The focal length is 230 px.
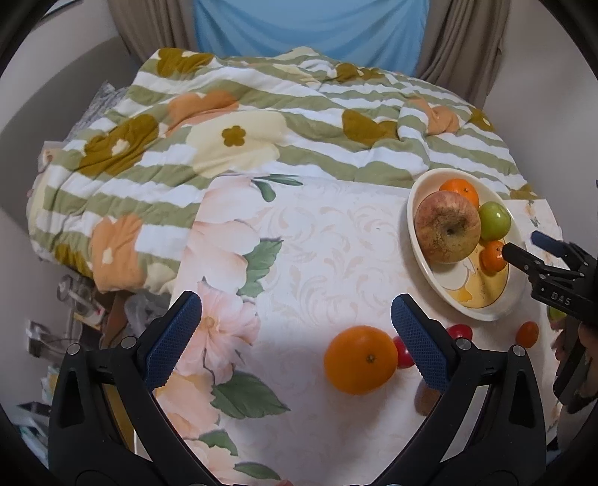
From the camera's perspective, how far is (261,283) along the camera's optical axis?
0.213 metres

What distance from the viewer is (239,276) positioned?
216mm

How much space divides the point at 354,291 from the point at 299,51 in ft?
3.756

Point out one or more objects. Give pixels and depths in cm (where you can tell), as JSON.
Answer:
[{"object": "flowered tablecloth", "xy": [318, 262], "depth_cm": 22.5}, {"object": "small red fruit", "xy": [404, 351]}, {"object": "large orange", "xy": [360, 360], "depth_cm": 13.7}]

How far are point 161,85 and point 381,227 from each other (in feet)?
3.014

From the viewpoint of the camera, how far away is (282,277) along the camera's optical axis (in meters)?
0.217

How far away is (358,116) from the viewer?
576 millimetres

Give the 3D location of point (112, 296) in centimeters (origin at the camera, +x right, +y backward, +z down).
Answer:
(-65.0, -58.8, 23.9)

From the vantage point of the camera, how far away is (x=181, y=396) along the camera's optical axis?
0.497 feet

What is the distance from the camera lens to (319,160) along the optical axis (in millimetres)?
541

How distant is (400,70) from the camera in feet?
3.512

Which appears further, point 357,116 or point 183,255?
point 357,116

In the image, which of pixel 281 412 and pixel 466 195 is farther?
pixel 466 195

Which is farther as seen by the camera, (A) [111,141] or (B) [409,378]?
(A) [111,141]

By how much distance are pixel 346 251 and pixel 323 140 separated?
446 millimetres

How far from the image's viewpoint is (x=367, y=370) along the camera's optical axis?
5.27 inches

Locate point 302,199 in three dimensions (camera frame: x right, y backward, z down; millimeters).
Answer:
(6, -264, -33)

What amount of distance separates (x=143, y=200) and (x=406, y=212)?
0.586 metres
